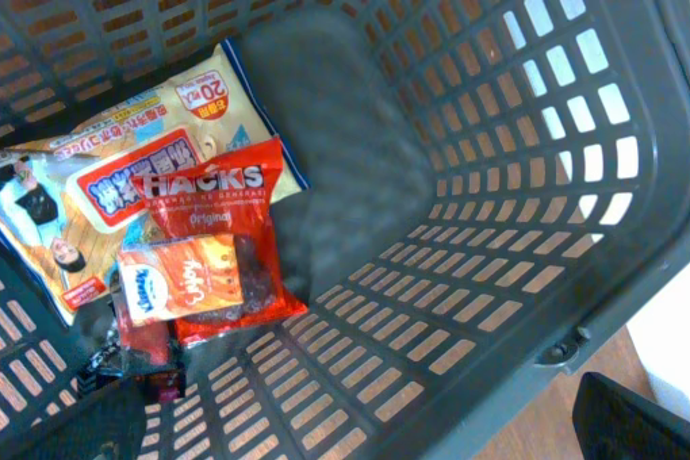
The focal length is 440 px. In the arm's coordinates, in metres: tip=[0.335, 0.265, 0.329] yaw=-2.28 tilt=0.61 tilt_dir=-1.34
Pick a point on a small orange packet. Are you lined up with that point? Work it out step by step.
Small orange packet: at (179, 276)
Spot straight below the gripper: (235, 297)
Offset right in the picture ≈ -0.037 m
Offset up in the picture ≈ 0.016 m
Picture right, in the arm's axes = (cos(yaw), sin(yaw)) = (cos(-2.28), sin(-2.28)) = (-0.651, -0.759)
Picture up, in the arm's axes = (-sin(yaw), cos(yaw)) = (0.759, -0.651)
Move = offset right × picture right + offset up × picture up = -0.037 × (-0.651, -0.759) + 0.016 × (0.759, -0.651) = (0.036, 0.018) m
Goal = tip + move = (0.335, 0.265) + (0.036, 0.018) = (0.371, 0.283) m
Length of the move = √(0.036² + 0.018²) = 0.040 m
Lined up (within 0.02 m)? 0.040 ≥ 0.02, so no
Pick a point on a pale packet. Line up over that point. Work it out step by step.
Pale packet: at (79, 177)
Spot straight below the gripper: (235, 297)
Offset right in the picture ≈ -0.104 m
Offset up in the picture ≈ 0.082 m
Picture right, in the arm's axes = (cos(yaw), sin(yaw)) = (cos(-2.28), sin(-2.28)) = (-0.651, -0.759)
Picture up, in the arm's axes = (-sin(yaw), cos(yaw)) = (0.759, -0.651)
Move = offset right × picture right + offset up × picture up = -0.104 × (-0.651, -0.759) + 0.082 × (0.759, -0.651) = (0.130, 0.026) m
Goal = tip + move = (0.335, 0.265) + (0.130, 0.026) = (0.465, 0.291) m
Length of the move = √(0.130² + 0.026²) = 0.133 m
Lined up already (within 0.02 m)? 0.133 ≥ 0.02, so no
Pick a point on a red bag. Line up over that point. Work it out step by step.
Red bag: at (219, 203)
Spot straight below the gripper: (235, 297)
Offset right in the picture ≈ -0.010 m
Offset up in the picture ≈ 0.070 m
Picture right, in the arm's axes = (cos(yaw), sin(yaw)) = (cos(-2.28), sin(-2.28)) = (-0.651, -0.759)
Picture up, in the arm's axes = (-sin(yaw), cos(yaw)) = (0.759, -0.651)
Move = offset right × picture right + offset up × picture up = -0.010 × (-0.651, -0.759) + 0.070 × (0.759, -0.651) = (0.060, -0.038) m
Goal = tip + move = (0.335, 0.265) + (0.060, -0.038) = (0.395, 0.227) m
Length of the move = √(0.060² + (-0.038)²) = 0.071 m
Lined up already (within 0.02 m)? 0.071 ≥ 0.02, so no
